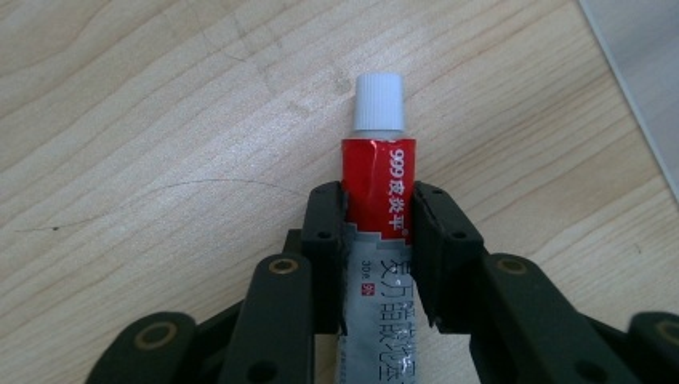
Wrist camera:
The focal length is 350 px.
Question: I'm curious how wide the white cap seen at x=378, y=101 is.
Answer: 1.2 cm

